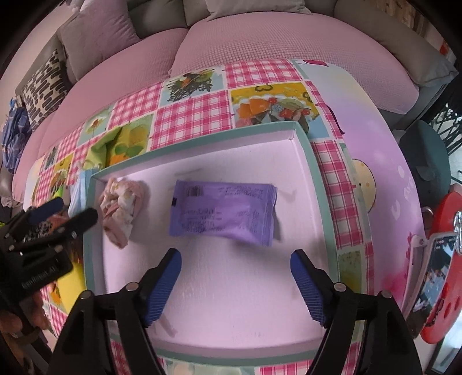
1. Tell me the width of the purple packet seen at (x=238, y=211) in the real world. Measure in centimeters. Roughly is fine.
Approximately 5 cm.
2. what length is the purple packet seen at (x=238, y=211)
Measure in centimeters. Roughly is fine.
Approximately 10 cm.
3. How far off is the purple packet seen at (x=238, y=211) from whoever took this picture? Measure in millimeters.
Approximately 160 mm.
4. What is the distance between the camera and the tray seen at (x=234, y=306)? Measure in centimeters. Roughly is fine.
Approximately 15 cm.
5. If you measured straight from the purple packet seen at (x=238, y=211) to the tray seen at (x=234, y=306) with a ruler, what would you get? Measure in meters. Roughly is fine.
Approximately 0.10 m.
